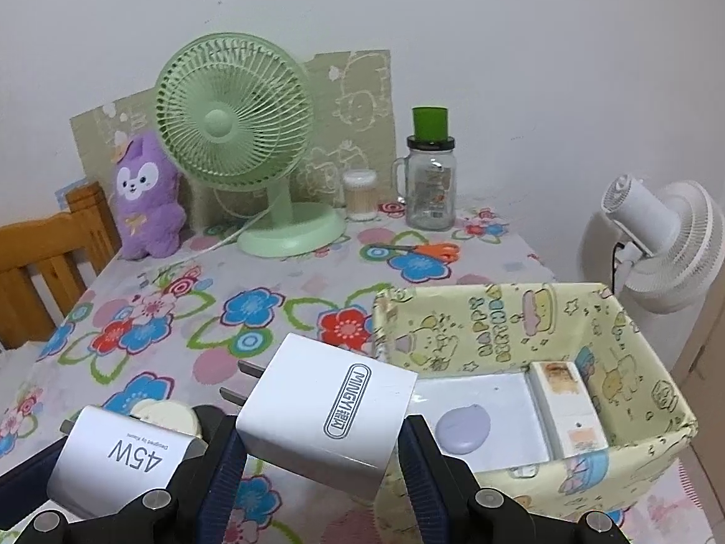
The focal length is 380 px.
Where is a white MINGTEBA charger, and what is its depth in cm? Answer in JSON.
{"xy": [323, 414], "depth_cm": 10.7}
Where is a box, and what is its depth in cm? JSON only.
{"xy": [500, 327], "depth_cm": 27.5}
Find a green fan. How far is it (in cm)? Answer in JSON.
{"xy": [233, 102], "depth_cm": 37.3}
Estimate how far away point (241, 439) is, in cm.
11.0
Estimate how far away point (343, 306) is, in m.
0.43
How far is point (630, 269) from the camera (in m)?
0.57
